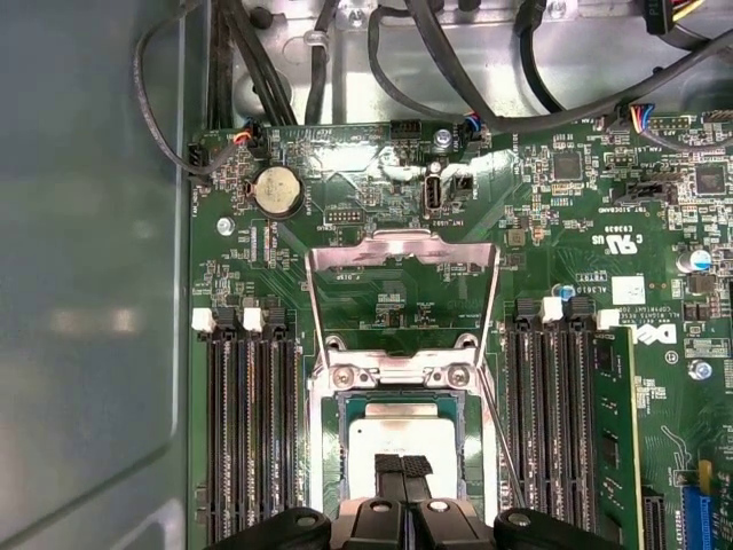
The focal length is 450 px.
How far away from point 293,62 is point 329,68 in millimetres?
19

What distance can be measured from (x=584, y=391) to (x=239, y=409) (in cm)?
14.0

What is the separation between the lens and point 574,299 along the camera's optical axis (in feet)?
0.552

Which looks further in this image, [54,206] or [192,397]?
[192,397]

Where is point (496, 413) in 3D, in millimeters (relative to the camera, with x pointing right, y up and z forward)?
(52, -53, 181)

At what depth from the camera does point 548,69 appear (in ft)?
0.679

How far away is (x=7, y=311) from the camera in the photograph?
0.106 meters

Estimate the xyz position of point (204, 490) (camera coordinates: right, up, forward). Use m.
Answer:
(-0.068, -0.087, 0.187)

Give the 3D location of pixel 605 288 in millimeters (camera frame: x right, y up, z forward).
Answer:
(98, -3, 185)

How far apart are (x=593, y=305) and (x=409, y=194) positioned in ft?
0.278

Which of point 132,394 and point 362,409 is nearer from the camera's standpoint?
point 132,394

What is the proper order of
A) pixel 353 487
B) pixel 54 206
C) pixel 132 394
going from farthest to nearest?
pixel 353 487, pixel 132 394, pixel 54 206

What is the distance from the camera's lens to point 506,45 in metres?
0.208

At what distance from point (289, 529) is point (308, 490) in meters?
0.101

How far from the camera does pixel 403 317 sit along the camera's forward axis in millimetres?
189

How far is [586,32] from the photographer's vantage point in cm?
20.8

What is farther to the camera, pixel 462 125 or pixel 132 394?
pixel 462 125

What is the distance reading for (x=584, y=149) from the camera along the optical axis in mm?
190

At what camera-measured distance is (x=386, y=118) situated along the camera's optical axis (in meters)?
0.210

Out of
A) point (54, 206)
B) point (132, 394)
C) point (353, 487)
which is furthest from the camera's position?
point (353, 487)

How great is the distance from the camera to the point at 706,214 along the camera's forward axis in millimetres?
185

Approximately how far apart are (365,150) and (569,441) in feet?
0.480

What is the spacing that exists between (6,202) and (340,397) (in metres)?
0.128
